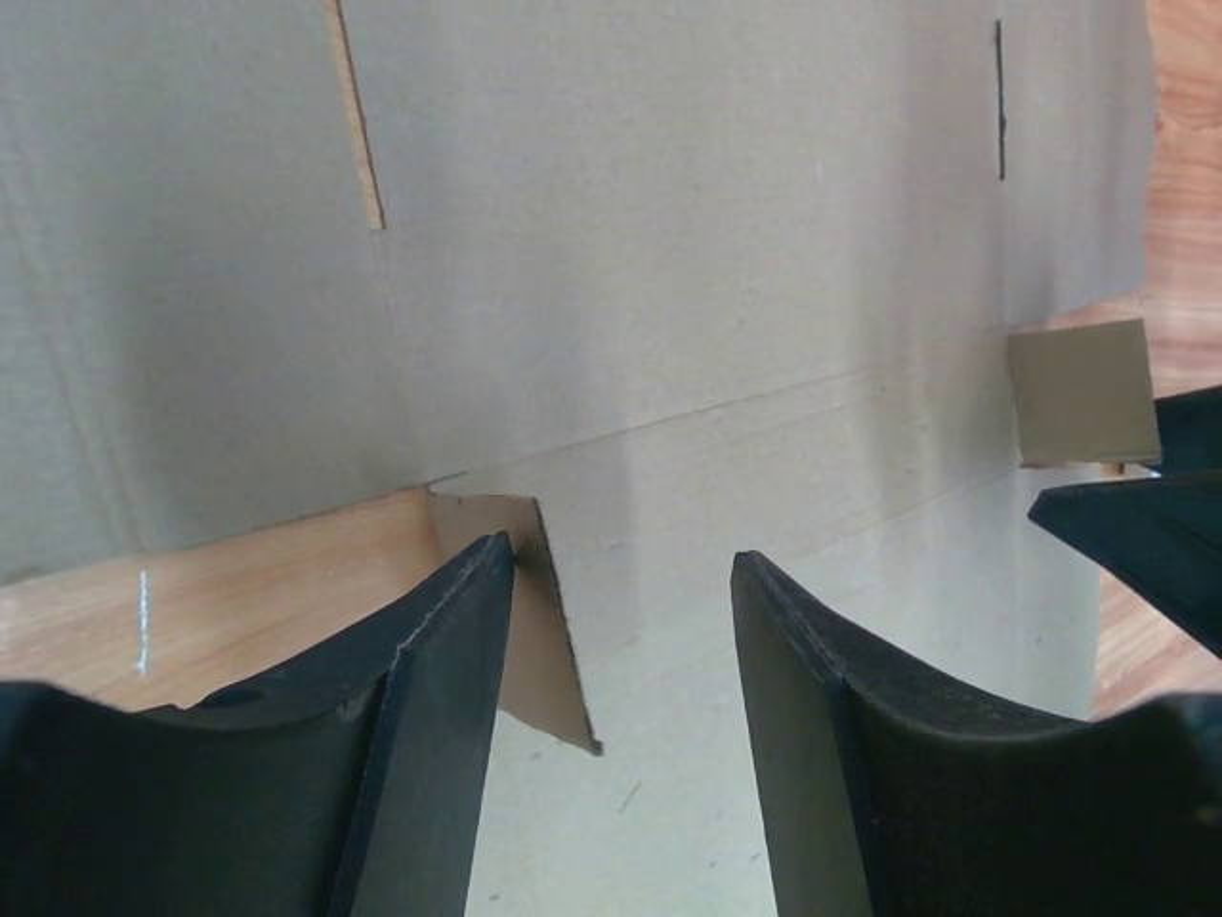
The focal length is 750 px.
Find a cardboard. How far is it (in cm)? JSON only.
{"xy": [1083, 390], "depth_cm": 29.6}
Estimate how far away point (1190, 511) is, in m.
0.214
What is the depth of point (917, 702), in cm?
7.5
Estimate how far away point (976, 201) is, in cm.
29.5
